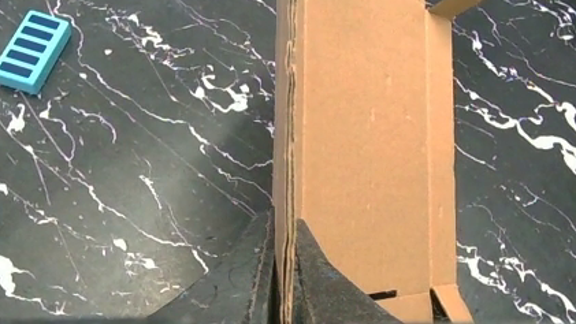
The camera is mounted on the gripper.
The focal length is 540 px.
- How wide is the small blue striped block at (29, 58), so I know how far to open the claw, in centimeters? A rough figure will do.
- 3 cm
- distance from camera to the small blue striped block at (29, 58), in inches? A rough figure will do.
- 14 in
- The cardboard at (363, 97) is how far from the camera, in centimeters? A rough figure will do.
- 32 cm
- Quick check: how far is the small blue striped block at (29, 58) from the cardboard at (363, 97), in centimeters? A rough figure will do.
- 23 cm
